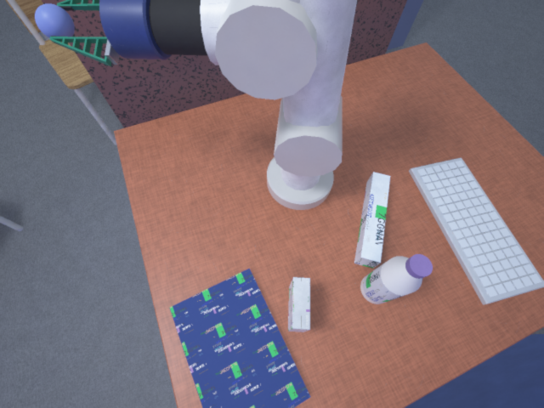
Prompt: Along the viewing direction, how far away is the box seen at [299, 305]?
Response: About 43.3 cm

Prompt: Along the viewing direction, how far away is the bottle seen at [395, 278]?
Response: About 40.6 cm

Prompt: Along the viewing direction, how far away is the ball seen at [53, 20]?
Response: About 34.2 cm

Prompt: Along the viewing direction, how far away is the surface at [361, 9]?
Response: About 85.3 cm

Prompt: Along the viewing direction, how far away is the surface at [359, 390]?
Response: About 46.0 cm

Prompt: Along the viewing direction, how far away is the surface at [428, 99]?
Response: About 75.6 cm

Prompt: How far does the camera sit from the surface at [279, 80]?
Response: About 32.3 cm

